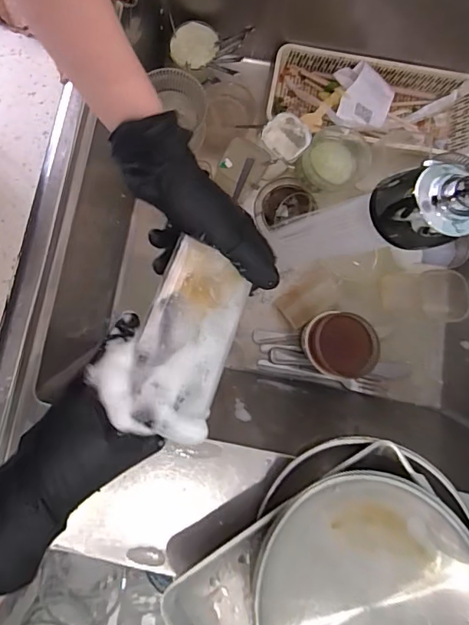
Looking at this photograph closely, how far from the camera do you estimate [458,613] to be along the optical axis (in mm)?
414

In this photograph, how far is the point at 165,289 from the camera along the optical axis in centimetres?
32.8

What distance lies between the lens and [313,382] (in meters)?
0.71

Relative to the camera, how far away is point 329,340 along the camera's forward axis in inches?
24.54

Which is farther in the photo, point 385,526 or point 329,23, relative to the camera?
point 329,23

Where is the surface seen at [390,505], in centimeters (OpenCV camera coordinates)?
(11.0, 12.5, 40.9)

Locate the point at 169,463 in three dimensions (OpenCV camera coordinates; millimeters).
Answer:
(-57, 110, 426)

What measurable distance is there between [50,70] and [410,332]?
24.09 inches

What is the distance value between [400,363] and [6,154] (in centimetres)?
59.6

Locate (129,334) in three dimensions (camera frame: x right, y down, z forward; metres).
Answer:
(-0.073, 0.008, 0.318)

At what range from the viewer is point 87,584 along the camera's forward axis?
553 mm

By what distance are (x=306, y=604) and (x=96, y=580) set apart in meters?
0.25

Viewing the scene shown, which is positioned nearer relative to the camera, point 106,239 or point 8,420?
point 8,420

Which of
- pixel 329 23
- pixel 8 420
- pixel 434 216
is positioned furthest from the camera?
pixel 329 23

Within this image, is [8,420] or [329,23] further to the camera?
[329,23]

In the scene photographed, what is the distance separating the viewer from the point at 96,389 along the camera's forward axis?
0.978ft

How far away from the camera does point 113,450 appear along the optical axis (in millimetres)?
300

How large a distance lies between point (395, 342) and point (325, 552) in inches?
14.96

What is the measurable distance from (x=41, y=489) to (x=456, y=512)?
300 millimetres

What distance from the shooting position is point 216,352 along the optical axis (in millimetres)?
322

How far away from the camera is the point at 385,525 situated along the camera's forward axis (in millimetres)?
409

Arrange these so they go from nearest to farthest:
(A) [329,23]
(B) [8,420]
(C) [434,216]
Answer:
(C) [434,216], (B) [8,420], (A) [329,23]

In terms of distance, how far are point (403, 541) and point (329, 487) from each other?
0.06 meters
